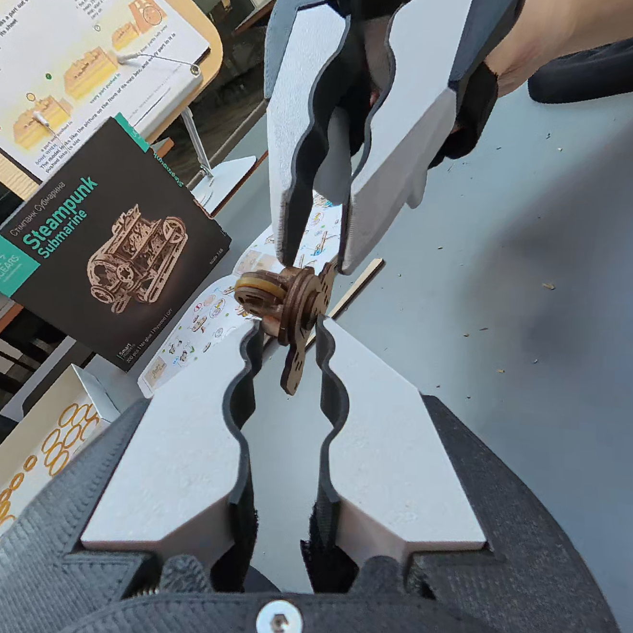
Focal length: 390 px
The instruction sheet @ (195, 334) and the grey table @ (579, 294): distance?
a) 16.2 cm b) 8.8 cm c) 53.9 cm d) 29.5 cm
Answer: d
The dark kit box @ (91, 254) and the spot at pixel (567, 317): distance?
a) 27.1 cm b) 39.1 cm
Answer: b
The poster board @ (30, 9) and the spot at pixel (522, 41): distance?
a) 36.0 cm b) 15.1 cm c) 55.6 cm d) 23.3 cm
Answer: c
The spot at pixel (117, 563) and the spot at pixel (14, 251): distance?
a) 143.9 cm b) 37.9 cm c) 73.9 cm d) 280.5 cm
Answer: b
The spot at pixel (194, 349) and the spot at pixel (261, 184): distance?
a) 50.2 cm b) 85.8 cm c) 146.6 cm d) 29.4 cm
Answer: d
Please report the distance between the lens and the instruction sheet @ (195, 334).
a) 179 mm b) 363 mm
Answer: b
